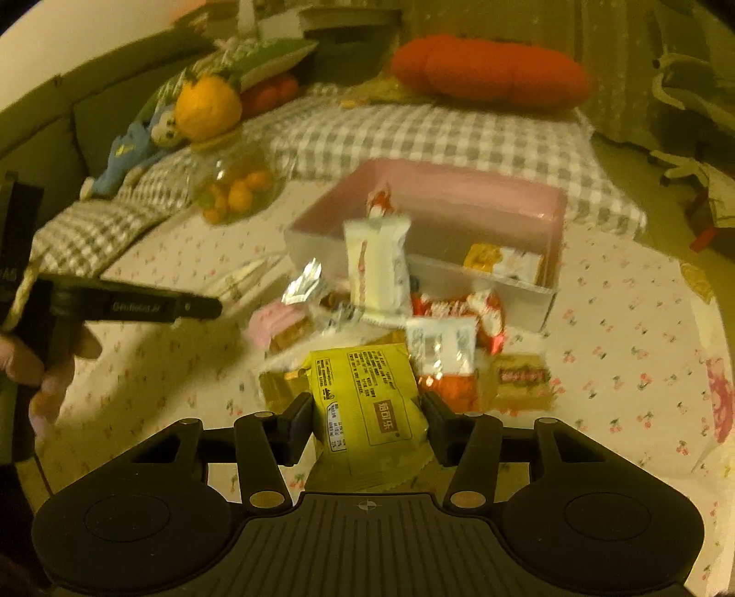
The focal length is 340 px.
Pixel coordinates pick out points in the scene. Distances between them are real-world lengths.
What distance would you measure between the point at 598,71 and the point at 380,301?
1.985 m

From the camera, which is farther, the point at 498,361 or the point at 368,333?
the point at 368,333

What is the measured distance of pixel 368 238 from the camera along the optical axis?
0.910 ft

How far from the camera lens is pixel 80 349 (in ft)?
0.533

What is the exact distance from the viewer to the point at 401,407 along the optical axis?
0.418ft

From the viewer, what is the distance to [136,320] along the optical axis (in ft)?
0.544

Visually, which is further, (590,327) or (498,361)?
(590,327)

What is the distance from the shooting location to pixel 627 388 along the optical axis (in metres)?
0.210

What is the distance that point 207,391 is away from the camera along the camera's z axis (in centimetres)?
26.3

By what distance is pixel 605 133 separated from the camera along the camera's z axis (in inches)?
55.39

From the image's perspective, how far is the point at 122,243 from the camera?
420 mm

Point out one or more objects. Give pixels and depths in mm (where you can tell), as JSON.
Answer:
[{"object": "pink box", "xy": [460, 207], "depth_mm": 401}, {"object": "orange-white packet", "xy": [501, 262], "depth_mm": 299}, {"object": "gold bar", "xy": [280, 386]}, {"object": "yellow snack packet", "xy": [368, 409], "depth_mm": 126}, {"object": "tan biscuit", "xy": [522, 377], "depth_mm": 212}]

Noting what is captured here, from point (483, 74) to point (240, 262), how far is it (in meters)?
0.443

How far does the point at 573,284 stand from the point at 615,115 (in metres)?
1.885

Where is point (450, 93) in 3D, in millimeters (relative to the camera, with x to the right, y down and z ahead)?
(135, -366, 467)

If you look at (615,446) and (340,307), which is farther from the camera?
(340,307)

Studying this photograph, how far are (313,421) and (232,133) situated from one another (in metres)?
0.438

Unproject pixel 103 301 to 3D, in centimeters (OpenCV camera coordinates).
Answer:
(-14.5, -0.8, 14.6)
